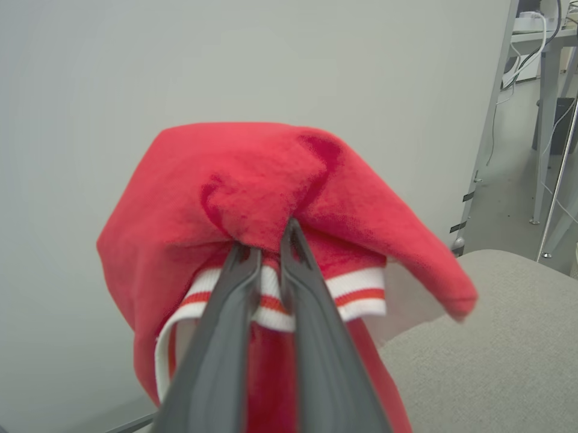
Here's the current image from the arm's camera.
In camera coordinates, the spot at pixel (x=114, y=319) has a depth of 50.4 cm.
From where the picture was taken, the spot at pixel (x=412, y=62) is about 50.3 cm away.
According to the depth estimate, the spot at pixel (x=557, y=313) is 52.7 cm from the camera.
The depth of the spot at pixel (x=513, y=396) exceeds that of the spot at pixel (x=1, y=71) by 11.3 cm.
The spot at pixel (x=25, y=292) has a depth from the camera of 41.9 cm.
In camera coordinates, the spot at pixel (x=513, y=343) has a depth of 47.5 cm.
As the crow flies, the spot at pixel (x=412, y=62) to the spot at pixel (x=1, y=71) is 58.6 cm.
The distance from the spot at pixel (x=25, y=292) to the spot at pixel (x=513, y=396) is 71.8 cm.
